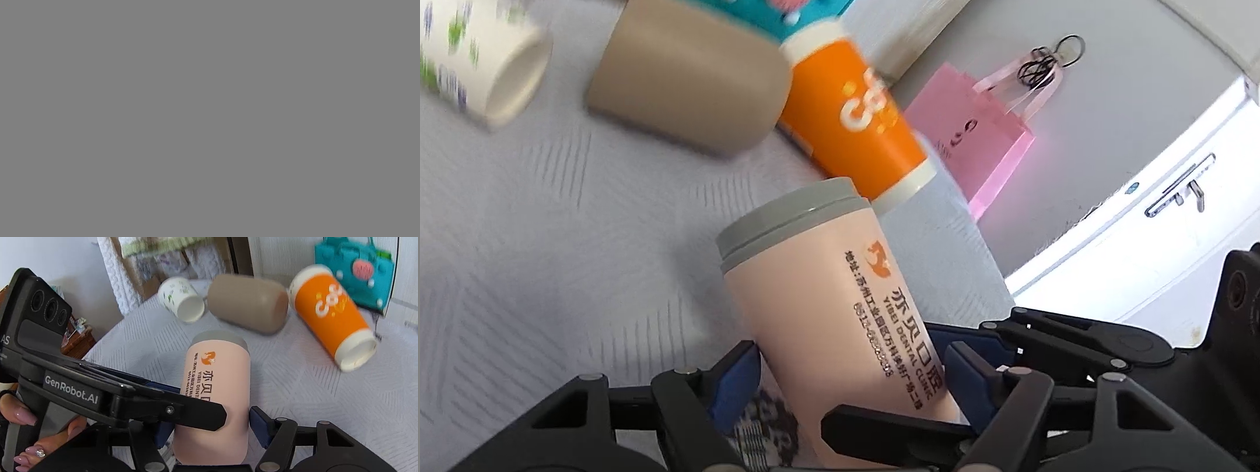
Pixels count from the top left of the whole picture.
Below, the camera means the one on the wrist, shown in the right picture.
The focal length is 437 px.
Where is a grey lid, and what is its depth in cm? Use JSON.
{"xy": [793, 217], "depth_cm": 13.2}
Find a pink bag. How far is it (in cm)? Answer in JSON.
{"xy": [973, 139], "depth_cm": 89.5}
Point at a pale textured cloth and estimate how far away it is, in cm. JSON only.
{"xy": [523, 267], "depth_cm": 13.8}
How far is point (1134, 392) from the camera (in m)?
0.08
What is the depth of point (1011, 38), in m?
0.93
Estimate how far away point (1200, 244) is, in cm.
113.7
